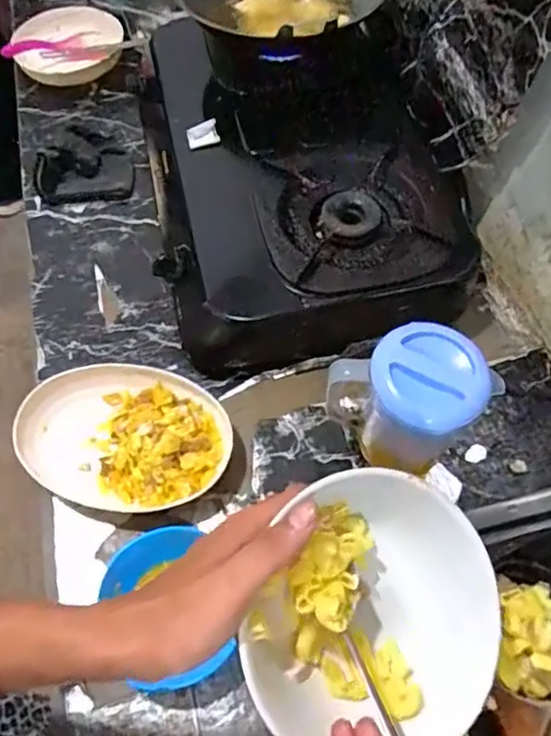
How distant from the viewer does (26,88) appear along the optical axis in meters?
1.03

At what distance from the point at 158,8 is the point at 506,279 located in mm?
831

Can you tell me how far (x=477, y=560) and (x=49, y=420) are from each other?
1.626 ft

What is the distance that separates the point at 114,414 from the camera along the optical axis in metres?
0.71

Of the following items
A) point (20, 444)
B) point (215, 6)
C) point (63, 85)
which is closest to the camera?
point (20, 444)

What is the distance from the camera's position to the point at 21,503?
64.27 inches

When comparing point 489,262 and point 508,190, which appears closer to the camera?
point 508,190

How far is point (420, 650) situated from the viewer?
0.39 meters

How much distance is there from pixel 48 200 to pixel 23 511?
1.02 meters

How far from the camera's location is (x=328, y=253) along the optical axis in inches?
27.73

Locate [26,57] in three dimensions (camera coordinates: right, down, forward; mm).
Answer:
(-436, -541, 1002)

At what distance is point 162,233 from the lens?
0.84 meters

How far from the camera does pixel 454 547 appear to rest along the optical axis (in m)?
0.40

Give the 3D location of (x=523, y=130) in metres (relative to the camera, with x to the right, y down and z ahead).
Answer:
(0.276, -0.265, 0.663)

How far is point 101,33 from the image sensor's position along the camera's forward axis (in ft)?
3.38

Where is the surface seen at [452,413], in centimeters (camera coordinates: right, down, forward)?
(15.0, 3.7, 52.9)

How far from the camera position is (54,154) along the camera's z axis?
89.8cm

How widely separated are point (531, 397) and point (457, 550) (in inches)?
15.65

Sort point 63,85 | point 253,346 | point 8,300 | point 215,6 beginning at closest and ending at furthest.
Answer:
point 253,346
point 215,6
point 63,85
point 8,300

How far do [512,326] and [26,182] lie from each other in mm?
730

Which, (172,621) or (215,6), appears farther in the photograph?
(215,6)

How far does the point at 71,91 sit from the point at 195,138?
0.40m

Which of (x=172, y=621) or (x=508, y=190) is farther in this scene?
(x=508, y=190)
